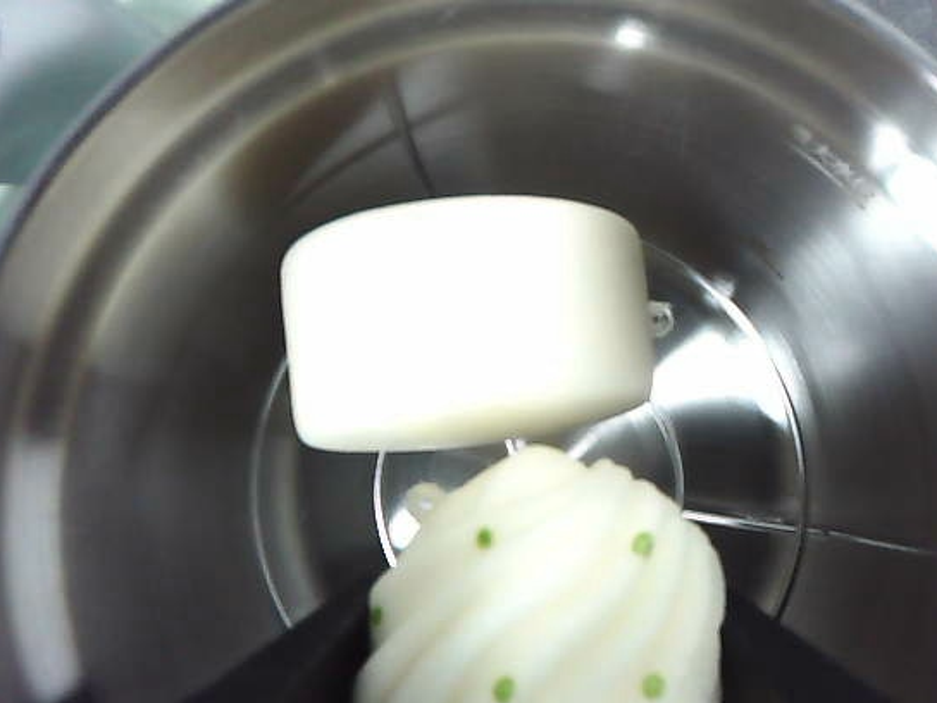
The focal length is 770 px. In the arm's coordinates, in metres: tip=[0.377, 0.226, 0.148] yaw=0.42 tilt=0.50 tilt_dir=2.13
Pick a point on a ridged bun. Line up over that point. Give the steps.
Ridged bun: at (545, 662)
Spot straight below the gripper: (538, 597)
Gap right in the picture ~ 0.003 m
Gap up in the picture ~ -0.003 m
Picture right, in the arm's axes = (cos(yaw), sin(yaw)) = (cos(0.42), sin(0.42)) = (0.913, 0.408)
Picture up, in the arm's axes = (-sin(yaw), cos(yaw)) = (-0.408, 0.913)
Move = gap right * picture right + gap up * picture up = 0.003 * (0.913, 0.408) + (-0.003) * (-0.408, 0.913) = (0.004, -0.002) m
Goal = tip + move = (0.377, 0.226) + (0.004, -0.002) = (0.381, 0.224) m
Distance to move = sqrt(0.004**2 + (-0.002)**2) = 0.004 m
Lined up to begin with (within 0.02 m)? 0.004 < 0.02, so yes
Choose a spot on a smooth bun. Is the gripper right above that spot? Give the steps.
Smooth bun: at (469, 317)
Spot straight below the gripper: (538, 597)
Gap right in the picture ~ -0.009 m
Gap up in the picture ~ 0.041 m
Picture right, in the arm's axes = (cos(yaw), sin(yaw)) = (cos(0.42), sin(0.42)) = (0.913, 0.408)
Picture up, in the arm's axes = (-sin(yaw), cos(yaw)) = (-0.408, 0.913)
Move = gap right * picture right + gap up * picture up = -0.009 * (0.913, 0.408) + 0.041 * (-0.408, 0.913) = (-0.025, 0.034) m
Goal = tip + move = (0.377, 0.226) + (-0.025, 0.034) = (0.352, 0.260) m
Distance to move = sqrt((-0.025)**2 + 0.034**2) = 0.042 m
Lined up (within 0.02 m)? 0.042 >= 0.02, so no
